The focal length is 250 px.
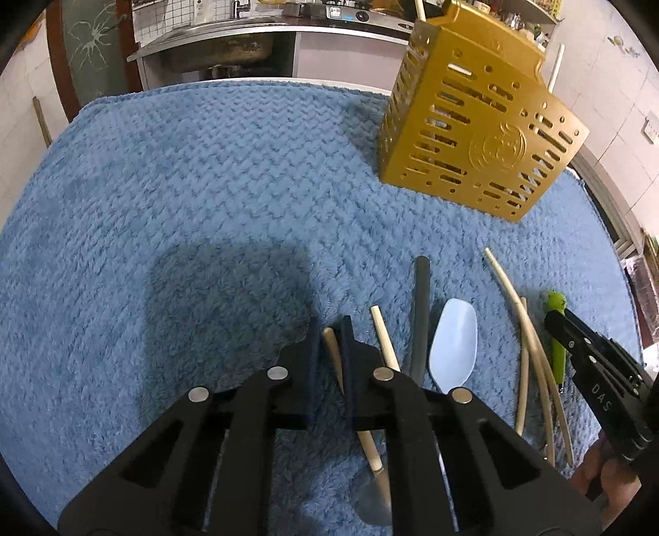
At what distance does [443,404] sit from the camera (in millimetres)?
64

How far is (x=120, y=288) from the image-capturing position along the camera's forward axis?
11.8 cm

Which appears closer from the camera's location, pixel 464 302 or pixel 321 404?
pixel 321 404

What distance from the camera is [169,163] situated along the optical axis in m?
0.17

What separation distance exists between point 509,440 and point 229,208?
0.18 metres

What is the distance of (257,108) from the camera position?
22.7 centimetres

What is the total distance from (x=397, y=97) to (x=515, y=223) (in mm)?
164

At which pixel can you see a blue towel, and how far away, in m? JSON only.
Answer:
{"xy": [185, 198], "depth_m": 0.156}

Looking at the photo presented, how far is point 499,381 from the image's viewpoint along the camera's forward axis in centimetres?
12.4

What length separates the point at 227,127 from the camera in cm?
20.3

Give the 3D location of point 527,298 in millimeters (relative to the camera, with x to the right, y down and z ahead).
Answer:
(162, 29, 160)

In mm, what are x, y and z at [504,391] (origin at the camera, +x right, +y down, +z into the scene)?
(114, 84, 121)

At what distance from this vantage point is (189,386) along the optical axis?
0.335ft

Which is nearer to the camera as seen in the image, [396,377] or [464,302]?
[396,377]

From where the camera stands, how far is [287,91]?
250 mm

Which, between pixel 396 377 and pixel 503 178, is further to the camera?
pixel 503 178

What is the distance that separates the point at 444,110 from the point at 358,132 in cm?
10.9

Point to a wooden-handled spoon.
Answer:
[335,355]

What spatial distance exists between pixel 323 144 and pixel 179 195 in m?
0.12
